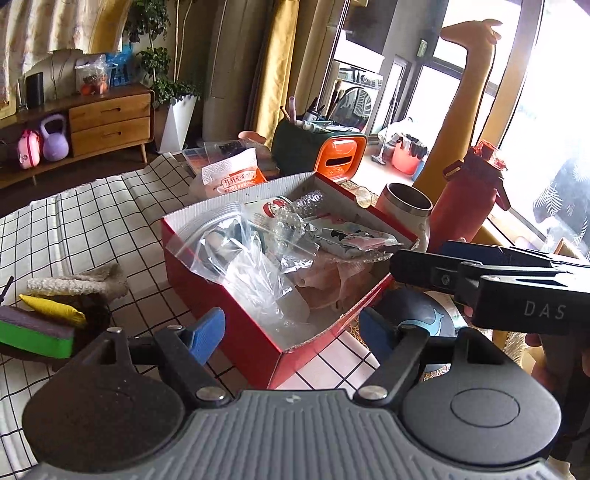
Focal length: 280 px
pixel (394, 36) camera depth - 173.3 cm
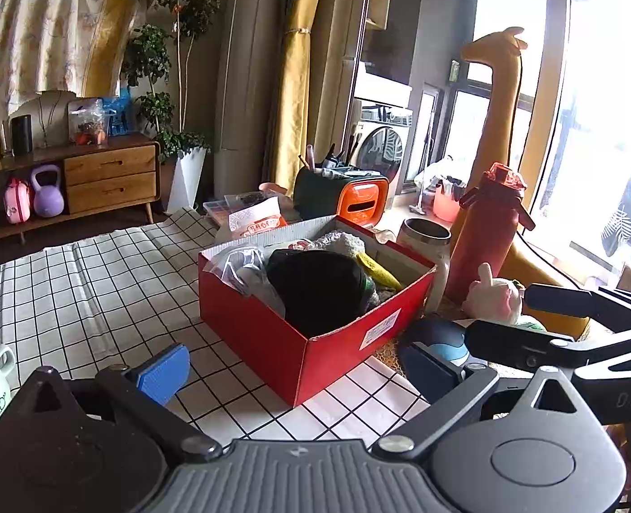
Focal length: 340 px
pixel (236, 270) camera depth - 37.1 cm
